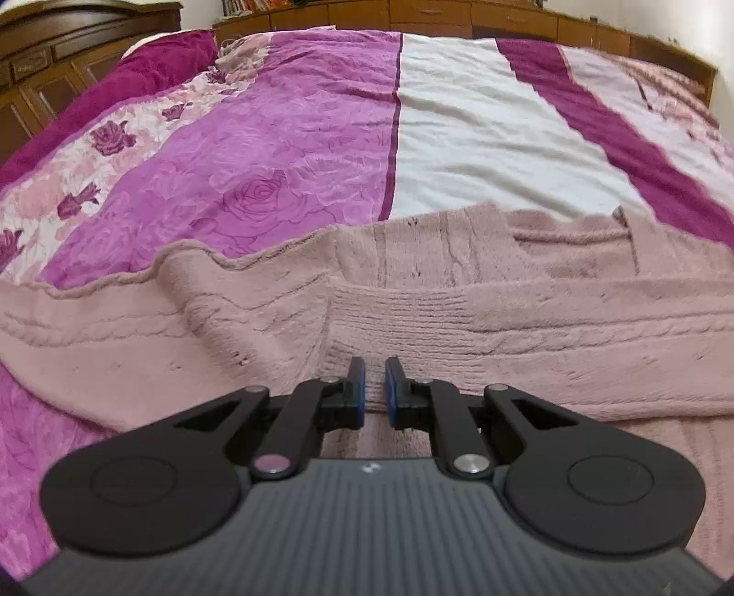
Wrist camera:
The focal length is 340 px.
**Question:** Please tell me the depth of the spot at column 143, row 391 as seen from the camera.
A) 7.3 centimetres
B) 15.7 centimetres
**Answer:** B

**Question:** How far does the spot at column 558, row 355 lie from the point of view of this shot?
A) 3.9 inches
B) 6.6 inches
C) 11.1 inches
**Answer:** B

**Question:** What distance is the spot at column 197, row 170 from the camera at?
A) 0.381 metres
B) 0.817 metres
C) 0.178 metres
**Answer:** A

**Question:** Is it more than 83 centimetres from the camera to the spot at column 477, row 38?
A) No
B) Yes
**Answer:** B

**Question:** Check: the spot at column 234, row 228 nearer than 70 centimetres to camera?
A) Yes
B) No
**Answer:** A

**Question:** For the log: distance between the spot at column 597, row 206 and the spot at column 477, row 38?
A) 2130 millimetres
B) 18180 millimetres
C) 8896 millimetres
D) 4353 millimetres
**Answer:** A

